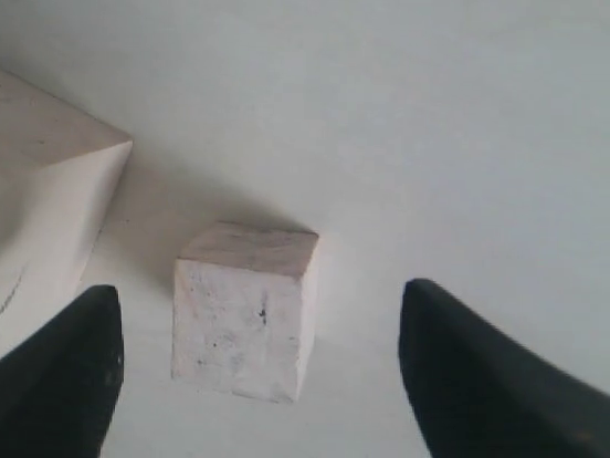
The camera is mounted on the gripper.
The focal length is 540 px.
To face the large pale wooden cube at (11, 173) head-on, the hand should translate six centimetres left and two centimetres up.
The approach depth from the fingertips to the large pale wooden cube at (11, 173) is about three centimetres.
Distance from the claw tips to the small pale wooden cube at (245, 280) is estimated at three centimetres.
